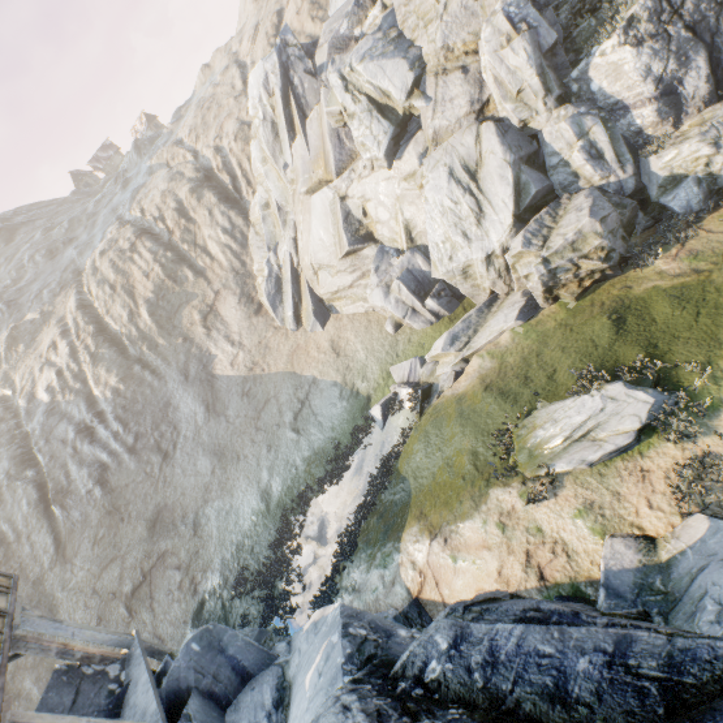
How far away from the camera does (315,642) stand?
9.54m

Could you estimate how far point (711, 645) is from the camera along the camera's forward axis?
4.26 m

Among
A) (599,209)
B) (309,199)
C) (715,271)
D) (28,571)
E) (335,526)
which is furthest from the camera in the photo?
(28,571)

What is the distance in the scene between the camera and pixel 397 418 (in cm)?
1857

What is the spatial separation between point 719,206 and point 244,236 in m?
28.8

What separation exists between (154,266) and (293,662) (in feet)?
114

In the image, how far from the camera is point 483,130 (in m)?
16.4

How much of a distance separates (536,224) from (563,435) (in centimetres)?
749

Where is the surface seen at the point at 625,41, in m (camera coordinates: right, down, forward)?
(8.32, -10.10, 13.02)

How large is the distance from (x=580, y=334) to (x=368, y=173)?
44.7 ft

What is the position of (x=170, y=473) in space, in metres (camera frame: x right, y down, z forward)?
(-12.33, 7.17, 26.82)

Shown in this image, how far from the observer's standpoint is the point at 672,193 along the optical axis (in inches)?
494

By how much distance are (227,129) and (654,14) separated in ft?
115

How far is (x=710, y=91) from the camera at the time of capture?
12523 millimetres

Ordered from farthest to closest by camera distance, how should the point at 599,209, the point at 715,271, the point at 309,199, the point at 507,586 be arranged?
the point at 309,199 > the point at 599,209 > the point at 715,271 > the point at 507,586

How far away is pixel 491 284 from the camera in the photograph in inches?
672

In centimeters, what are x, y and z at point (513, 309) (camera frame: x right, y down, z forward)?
(577, -200, 1583)

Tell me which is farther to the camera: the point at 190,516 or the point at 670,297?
the point at 190,516

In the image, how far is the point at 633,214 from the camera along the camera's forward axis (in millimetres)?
13979

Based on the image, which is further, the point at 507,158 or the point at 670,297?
the point at 507,158

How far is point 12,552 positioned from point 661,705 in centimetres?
3720

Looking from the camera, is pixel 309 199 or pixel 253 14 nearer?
pixel 309 199

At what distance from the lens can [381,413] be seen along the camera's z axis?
19007 millimetres
